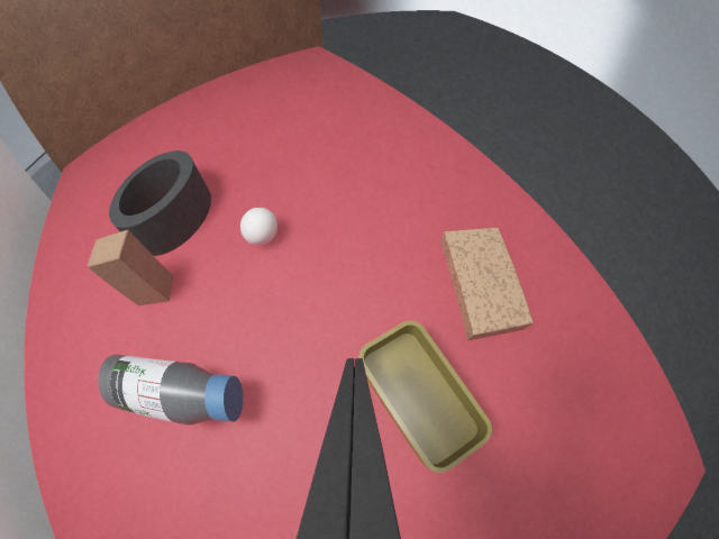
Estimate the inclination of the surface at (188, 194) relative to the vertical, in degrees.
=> ~0 deg
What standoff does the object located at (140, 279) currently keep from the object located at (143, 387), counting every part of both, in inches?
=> ~2 inches
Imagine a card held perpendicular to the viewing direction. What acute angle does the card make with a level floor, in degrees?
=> ~30 deg
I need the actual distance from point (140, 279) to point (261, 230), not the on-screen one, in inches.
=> ~4 inches
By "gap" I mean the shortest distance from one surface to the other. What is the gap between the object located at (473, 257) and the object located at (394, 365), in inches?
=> ~1 inch
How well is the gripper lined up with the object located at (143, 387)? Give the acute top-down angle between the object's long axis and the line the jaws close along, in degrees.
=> ~0 deg
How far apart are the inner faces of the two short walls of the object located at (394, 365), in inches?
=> ~3 inches
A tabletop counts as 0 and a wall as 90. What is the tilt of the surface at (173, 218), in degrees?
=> ~90 deg
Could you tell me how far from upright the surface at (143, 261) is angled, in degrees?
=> ~0 deg
